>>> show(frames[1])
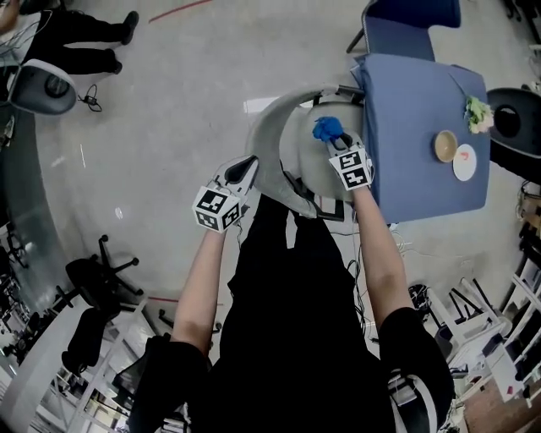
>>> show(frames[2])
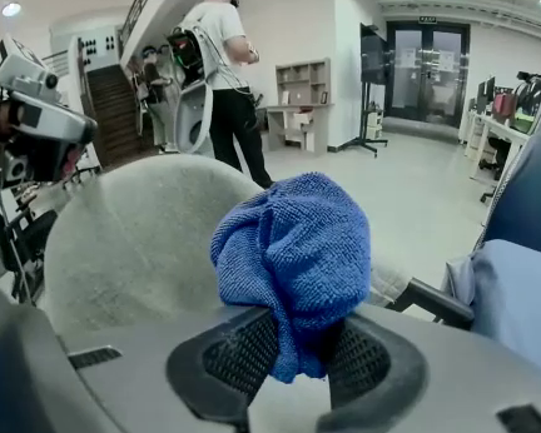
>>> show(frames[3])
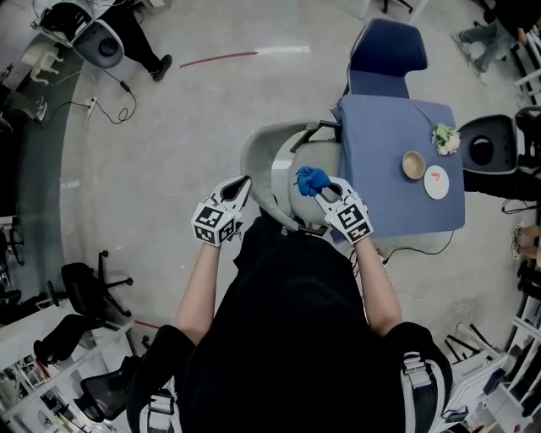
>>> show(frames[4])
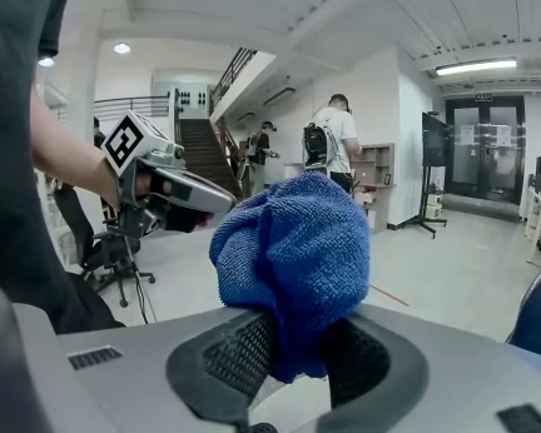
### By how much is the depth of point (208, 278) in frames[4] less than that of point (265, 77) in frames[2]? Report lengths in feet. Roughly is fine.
3 feet

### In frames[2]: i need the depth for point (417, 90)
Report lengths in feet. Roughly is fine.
about 10 feet

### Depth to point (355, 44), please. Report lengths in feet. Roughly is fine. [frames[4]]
about 7 feet

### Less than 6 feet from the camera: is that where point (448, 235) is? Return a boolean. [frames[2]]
true

